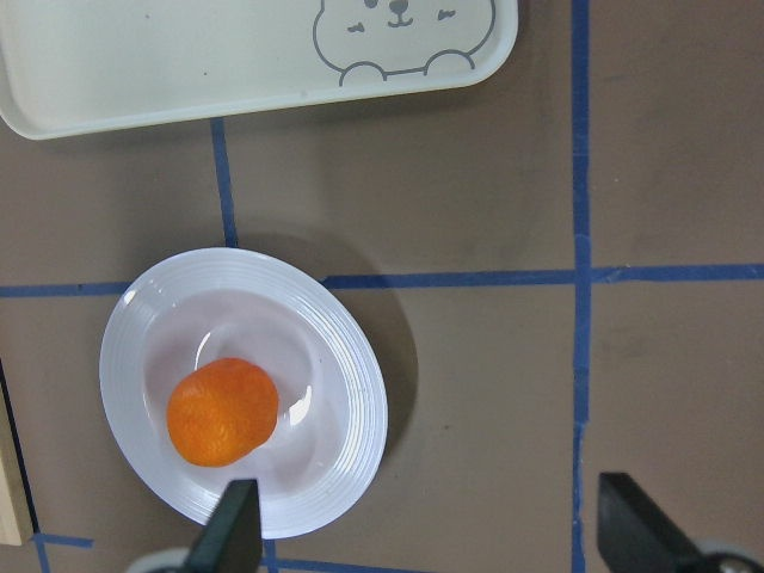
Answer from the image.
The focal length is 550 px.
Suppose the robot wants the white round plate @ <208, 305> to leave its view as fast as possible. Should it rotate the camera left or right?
Right.

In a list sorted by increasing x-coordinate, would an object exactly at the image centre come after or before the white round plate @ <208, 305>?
After.

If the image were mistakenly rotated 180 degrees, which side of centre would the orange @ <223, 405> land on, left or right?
Right.

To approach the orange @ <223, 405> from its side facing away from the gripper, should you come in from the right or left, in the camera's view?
Left.

